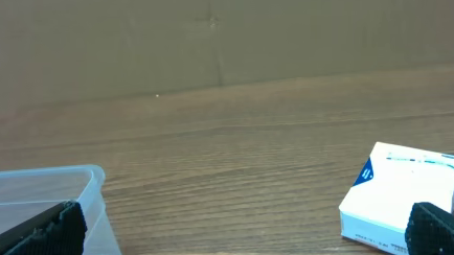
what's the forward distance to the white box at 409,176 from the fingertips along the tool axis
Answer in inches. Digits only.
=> 6.9
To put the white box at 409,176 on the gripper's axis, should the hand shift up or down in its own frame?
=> down
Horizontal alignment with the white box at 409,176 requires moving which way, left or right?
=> right
